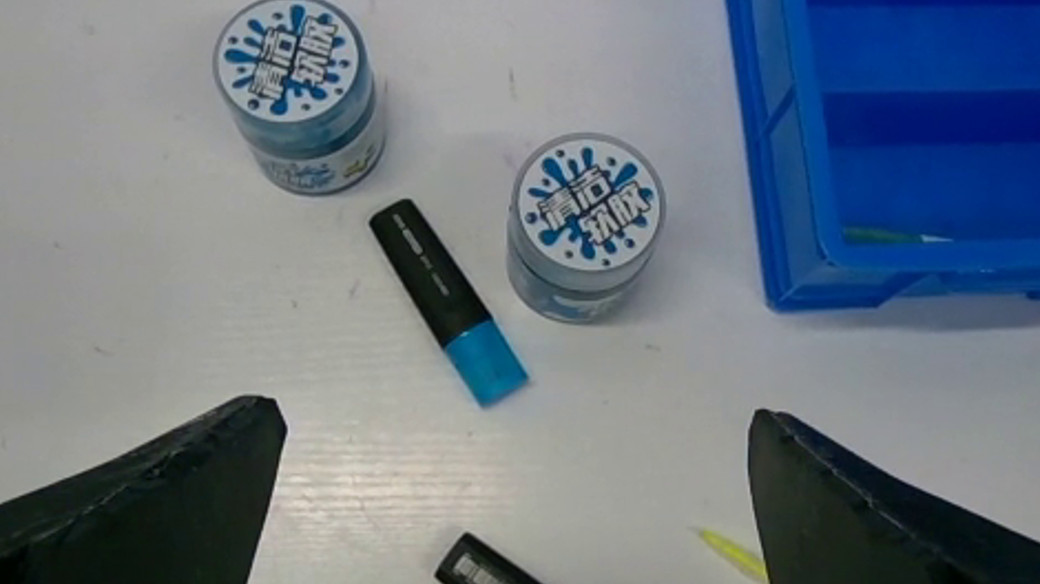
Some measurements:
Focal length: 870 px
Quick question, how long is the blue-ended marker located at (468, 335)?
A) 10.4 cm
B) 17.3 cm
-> A) 10.4 cm
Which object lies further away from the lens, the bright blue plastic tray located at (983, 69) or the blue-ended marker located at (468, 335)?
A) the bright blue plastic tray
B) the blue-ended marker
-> A) the bright blue plastic tray
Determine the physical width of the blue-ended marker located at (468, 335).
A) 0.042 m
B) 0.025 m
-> B) 0.025 m
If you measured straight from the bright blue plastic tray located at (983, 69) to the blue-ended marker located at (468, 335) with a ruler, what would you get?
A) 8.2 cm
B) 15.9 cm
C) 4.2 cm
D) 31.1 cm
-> D) 31.1 cm
